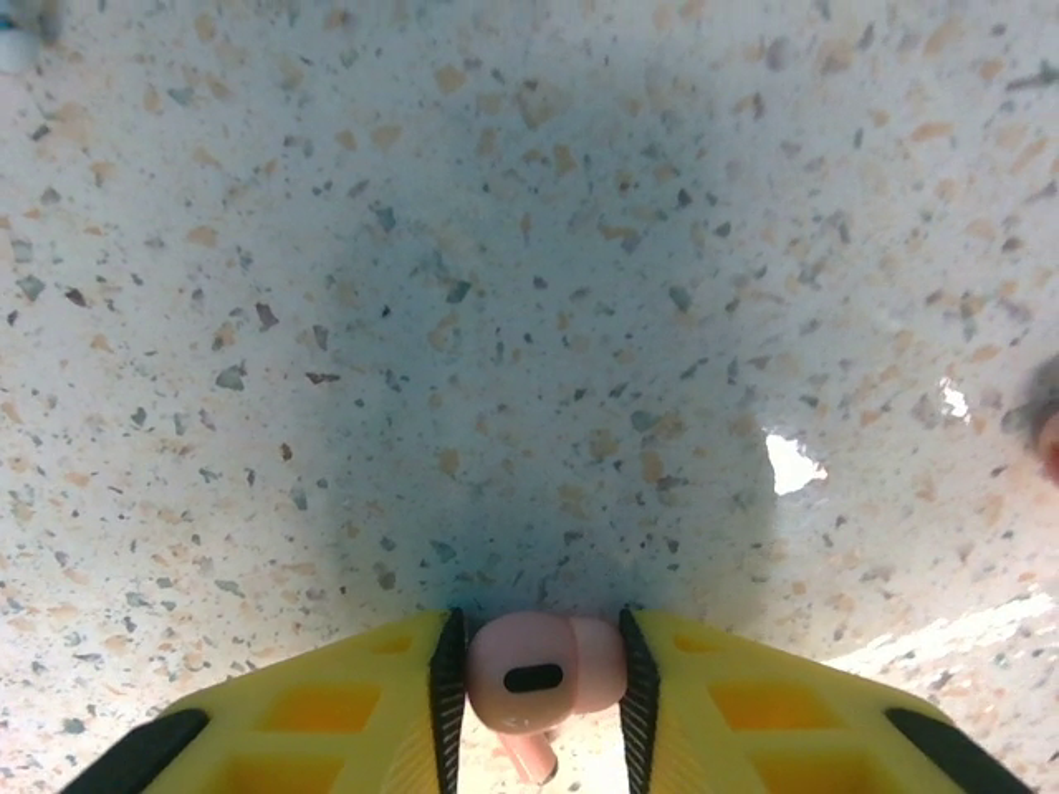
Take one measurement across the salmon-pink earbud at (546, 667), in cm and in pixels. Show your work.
Actual size ≈ 1.9 cm
Edges: (493, 728), (589, 619)
Size in the image = sqrt((589 - 493)^2 + (728 - 619)^2) = 145 px
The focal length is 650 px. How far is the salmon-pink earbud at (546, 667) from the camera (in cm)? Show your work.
Distance from the camera = focal length * actual size / size in the image = 650 * 1.9 / 145 = 8.5 cm
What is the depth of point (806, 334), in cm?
7.7
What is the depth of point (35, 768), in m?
0.109
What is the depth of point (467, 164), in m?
0.072
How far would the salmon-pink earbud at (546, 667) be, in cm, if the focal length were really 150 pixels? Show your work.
Distance from the camera = focal length * actual size / size in the image = 150 * 1.9 / 145 = 2.0 cm
